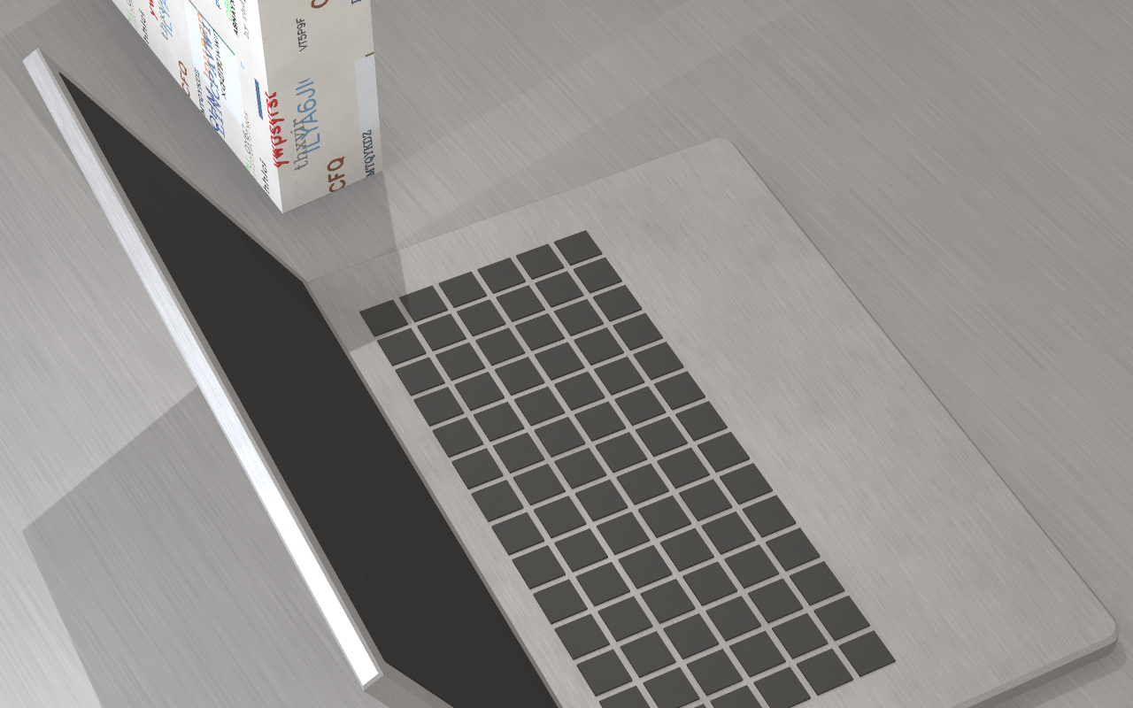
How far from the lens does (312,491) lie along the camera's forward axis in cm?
84.0

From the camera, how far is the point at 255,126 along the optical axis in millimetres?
1132

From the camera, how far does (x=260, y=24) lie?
1066 mm

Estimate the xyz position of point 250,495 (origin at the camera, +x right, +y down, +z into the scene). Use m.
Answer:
(-0.131, 0.059, 1.040)

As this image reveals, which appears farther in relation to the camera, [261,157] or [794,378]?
[261,157]

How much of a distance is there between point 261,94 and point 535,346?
16.7 centimetres

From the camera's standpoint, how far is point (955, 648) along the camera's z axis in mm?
974

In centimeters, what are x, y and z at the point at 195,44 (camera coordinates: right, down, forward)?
(-17.2, -14.3, 116.0)

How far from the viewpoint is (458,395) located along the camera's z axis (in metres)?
1.06

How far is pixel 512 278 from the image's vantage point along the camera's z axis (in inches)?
43.54

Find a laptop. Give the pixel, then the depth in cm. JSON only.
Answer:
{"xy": [602, 450], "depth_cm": 103.9}

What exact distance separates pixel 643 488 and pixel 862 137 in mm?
249

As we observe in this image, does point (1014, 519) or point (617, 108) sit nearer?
point (1014, 519)

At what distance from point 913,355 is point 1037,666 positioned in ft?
0.58

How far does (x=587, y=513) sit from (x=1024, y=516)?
178 mm

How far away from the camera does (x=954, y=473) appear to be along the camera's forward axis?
103.2 cm

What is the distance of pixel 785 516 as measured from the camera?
101.6cm

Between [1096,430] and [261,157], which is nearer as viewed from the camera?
[1096,430]
